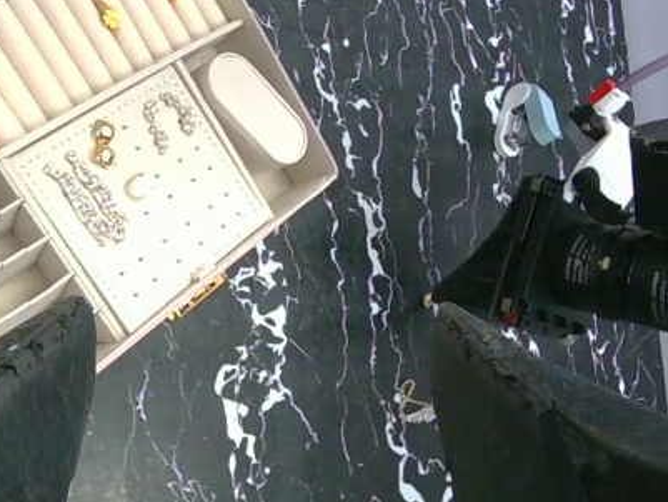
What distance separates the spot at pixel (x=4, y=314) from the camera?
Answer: 32.1 centimetres or so.
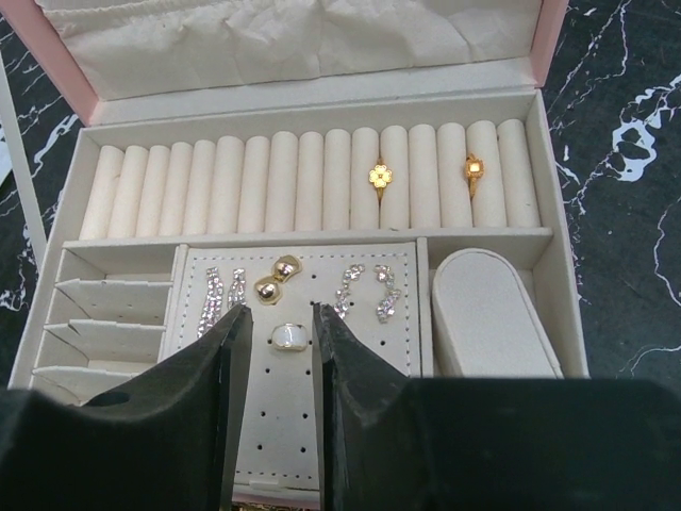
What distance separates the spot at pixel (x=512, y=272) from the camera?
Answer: 17.5 centimetres or so.
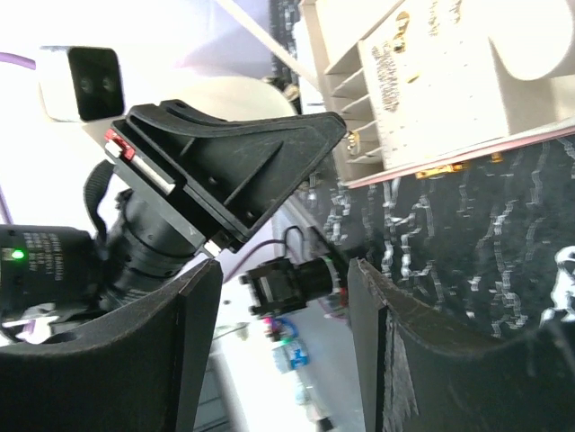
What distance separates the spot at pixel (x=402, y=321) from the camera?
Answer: 8.2 centimetres or so.
